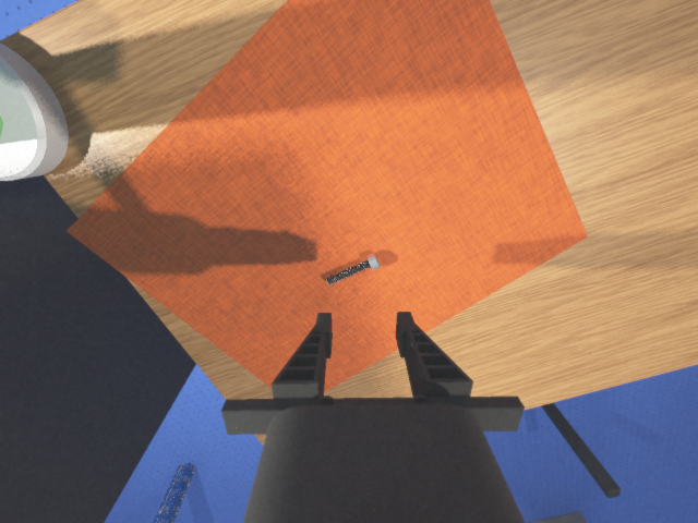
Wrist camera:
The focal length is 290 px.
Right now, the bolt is 9.4cm from the gripper tips.
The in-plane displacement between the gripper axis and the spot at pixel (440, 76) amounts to 5.6cm right and 13.8cm up.
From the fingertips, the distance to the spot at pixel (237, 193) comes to 15.1cm.
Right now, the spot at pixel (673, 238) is 31.6cm from the gripper tips.
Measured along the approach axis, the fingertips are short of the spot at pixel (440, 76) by 10.2cm.
